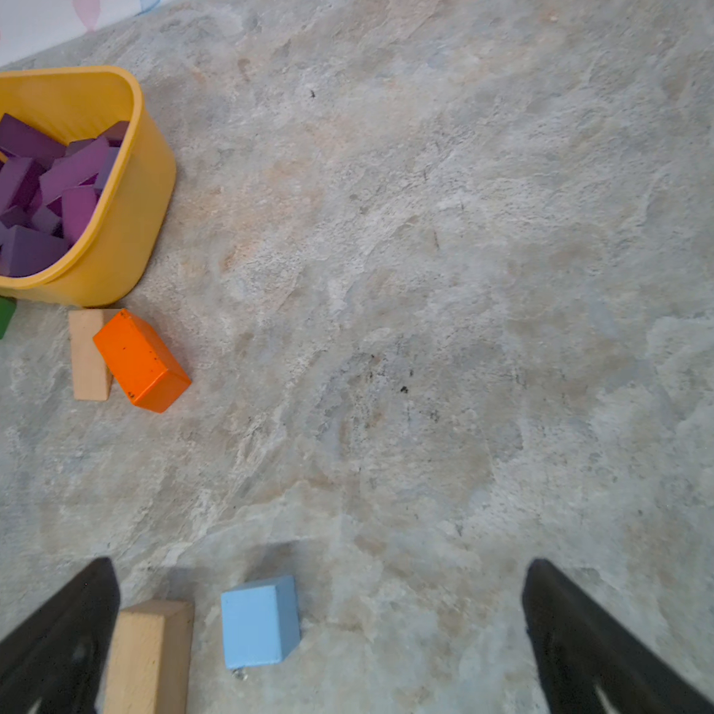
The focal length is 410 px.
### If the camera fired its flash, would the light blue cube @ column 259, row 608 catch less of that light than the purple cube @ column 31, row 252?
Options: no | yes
no

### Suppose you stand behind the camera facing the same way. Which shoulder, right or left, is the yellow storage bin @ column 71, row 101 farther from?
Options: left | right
right

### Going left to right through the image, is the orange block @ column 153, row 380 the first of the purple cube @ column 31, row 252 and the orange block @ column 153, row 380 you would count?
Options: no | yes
no

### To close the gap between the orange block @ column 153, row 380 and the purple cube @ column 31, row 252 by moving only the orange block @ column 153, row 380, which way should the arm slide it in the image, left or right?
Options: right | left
left

